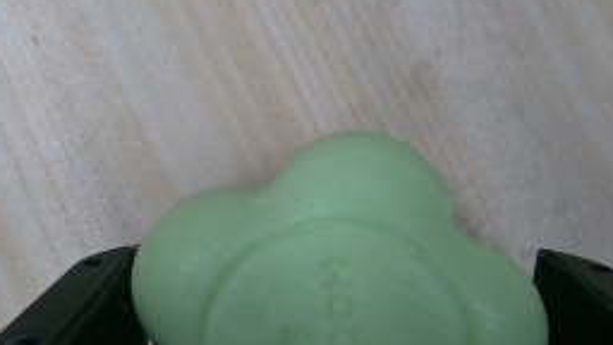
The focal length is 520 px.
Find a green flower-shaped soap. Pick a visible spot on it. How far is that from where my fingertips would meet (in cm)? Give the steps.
Where the fingertips would meet: pixel (325, 267), depth ≈ 11.2 cm
Green flower-shaped soap: pixel (346, 327), depth ≈ 7.4 cm
Ahead = object depth - fingertip depth = 7.4 - 11.2 = -3.8 cm
Right of the fingertips ≈ 0.0 cm
Down from the fingertips ≈ 0.6 cm
Total distance = √(ahead² + right² + down²) = √((-3.8)² + 0.0² + 0.6²) = 3.8 cm
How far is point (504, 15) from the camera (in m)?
0.105
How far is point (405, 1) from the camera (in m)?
0.106
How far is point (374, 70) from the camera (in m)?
0.107
